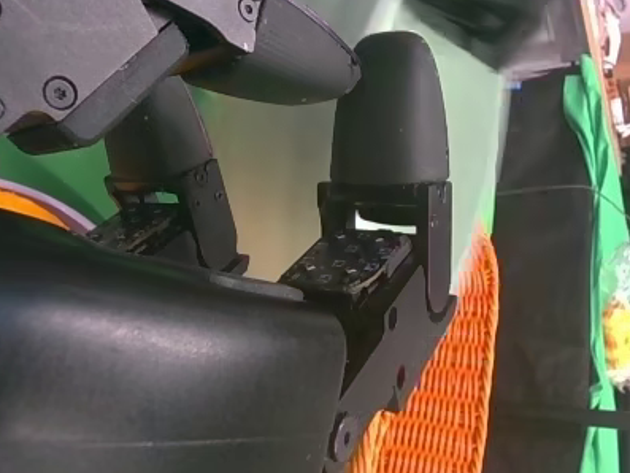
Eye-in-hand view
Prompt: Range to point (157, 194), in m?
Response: The depth is 0.174 m.

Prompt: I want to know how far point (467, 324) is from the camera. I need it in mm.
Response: 525 mm.

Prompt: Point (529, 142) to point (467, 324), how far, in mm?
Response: I'd say 823 mm.

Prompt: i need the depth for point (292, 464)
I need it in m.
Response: Its depth is about 0.098 m.

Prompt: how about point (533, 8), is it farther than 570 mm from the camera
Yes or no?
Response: No

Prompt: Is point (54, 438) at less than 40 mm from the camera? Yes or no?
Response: No

